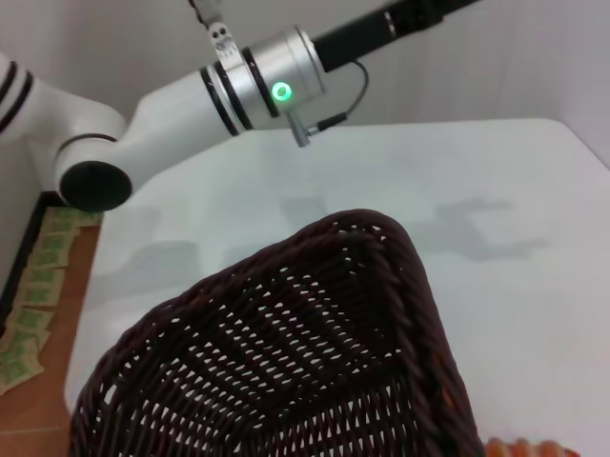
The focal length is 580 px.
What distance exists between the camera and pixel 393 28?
401mm

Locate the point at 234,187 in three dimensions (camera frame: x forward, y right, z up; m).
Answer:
(0.662, -0.088, 0.049)

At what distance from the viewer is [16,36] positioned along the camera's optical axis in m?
0.938

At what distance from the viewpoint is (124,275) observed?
54.4cm

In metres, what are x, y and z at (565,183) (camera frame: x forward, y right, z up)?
(0.690, 0.301, 0.055)

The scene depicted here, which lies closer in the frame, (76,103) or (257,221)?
(76,103)

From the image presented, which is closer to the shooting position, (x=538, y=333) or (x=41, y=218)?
(x=538, y=333)

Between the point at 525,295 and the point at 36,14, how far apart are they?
2.734 feet

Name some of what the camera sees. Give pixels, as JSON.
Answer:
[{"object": "long bread", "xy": [523, 447]}]

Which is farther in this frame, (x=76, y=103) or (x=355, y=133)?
(x=355, y=133)

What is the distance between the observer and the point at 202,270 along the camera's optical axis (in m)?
0.552

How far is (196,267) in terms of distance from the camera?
0.556 meters

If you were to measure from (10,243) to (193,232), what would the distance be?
99.0cm

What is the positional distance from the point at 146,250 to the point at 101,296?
68 mm

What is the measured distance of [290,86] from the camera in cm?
41.6

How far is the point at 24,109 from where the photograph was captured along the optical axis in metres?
0.376

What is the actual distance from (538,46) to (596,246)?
30.3cm

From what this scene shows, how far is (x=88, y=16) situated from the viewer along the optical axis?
2.983 feet
